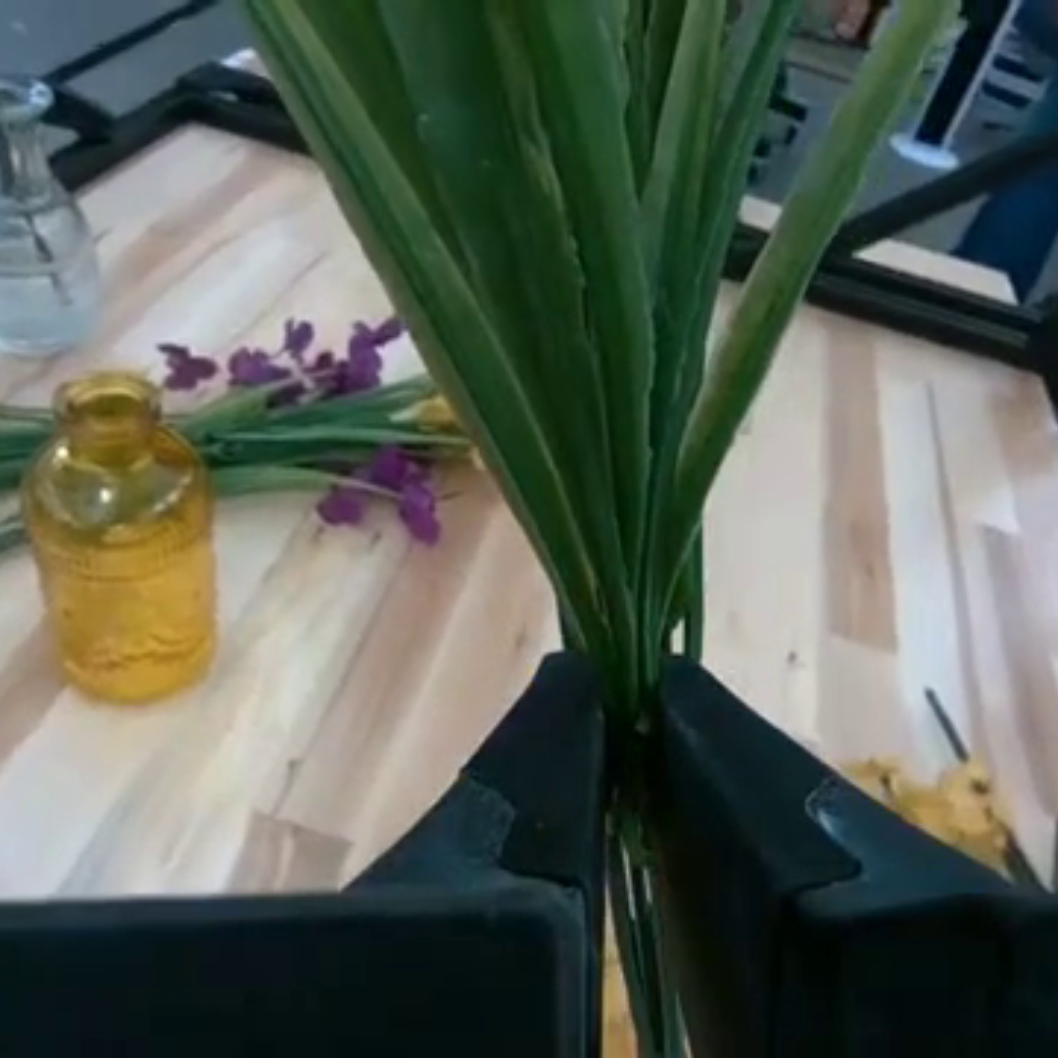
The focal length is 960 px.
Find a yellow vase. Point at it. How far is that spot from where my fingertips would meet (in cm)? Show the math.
Where the fingertips would meet: pixel (624, 706), depth ~ 11.0 cm
Yellow vase: pixel (119, 495), depth ~ 31.9 cm
Ahead = object depth - fingertip depth = 31.9 - 11.0 = 20.9 cm
Right of the fingertips ~ -15.0 cm
Down from the fingertips ~ -3.4 cm
Straight-line distance = sqrt(ahead**2 + right**2 + down**2) = sqrt(20.9**2 + (-15.0)**2 + (-3.4)**2) = 25.9 cm
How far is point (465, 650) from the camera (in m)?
0.422
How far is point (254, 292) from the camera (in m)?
0.596
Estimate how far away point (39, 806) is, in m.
0.331
